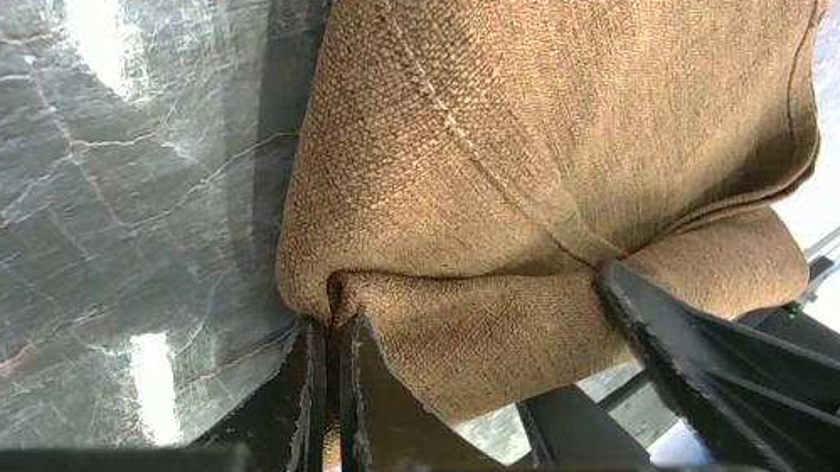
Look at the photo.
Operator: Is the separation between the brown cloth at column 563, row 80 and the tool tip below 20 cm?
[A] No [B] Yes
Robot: B
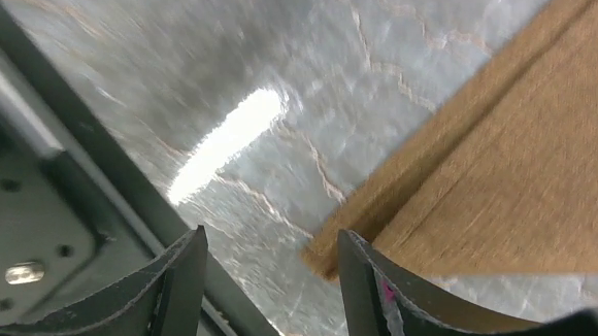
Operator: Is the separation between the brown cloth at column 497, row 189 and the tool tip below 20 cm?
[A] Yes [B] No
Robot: A
